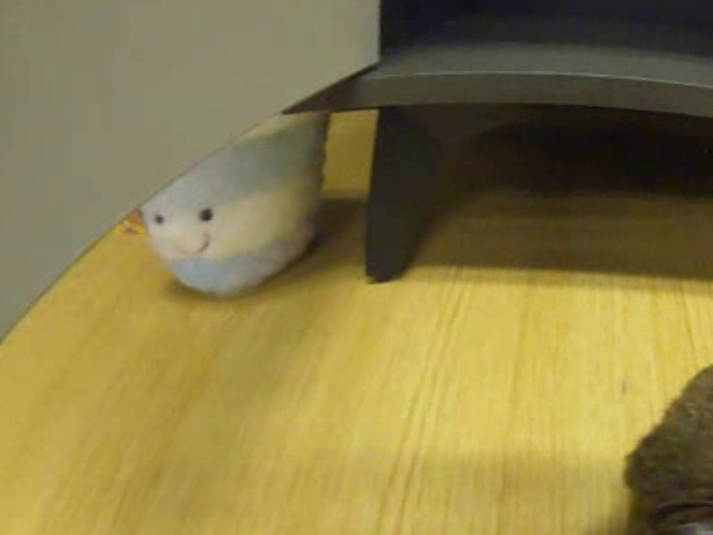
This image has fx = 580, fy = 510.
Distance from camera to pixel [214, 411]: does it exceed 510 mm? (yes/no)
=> No.
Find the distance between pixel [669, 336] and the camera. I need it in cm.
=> 22.8 cm.
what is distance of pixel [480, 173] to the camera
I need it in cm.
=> 41.7 cm.
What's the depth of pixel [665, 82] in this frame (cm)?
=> 19.7 cm.
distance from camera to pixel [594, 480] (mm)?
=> 175 mm.
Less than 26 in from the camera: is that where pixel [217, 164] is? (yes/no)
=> Yes.
